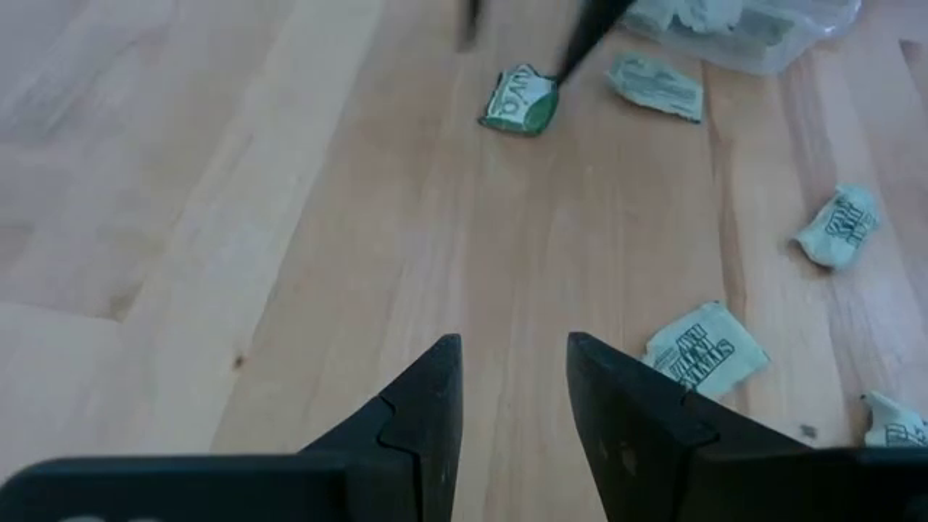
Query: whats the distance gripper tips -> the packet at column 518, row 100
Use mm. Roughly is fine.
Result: 157
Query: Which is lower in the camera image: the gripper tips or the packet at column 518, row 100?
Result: the gripper tips
